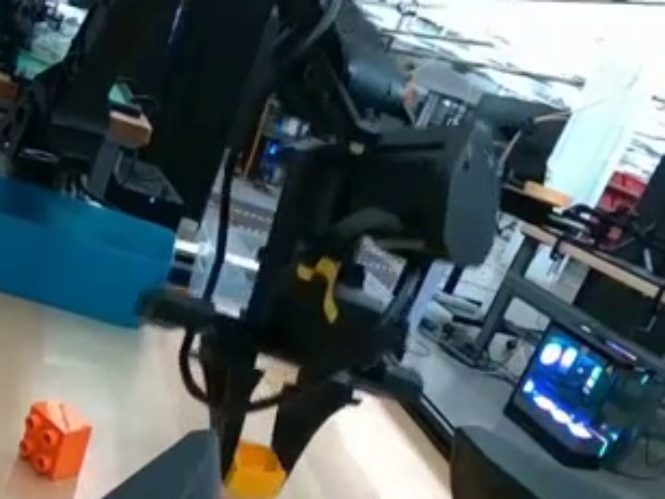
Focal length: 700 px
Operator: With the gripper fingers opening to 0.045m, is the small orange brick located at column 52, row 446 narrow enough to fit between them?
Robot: yep
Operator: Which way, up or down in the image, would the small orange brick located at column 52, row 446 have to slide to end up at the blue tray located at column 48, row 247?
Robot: up
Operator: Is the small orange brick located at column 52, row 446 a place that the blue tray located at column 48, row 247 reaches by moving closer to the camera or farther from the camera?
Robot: closer
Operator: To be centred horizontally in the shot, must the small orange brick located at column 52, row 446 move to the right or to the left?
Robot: right
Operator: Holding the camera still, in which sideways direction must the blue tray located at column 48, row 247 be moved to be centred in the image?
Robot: right
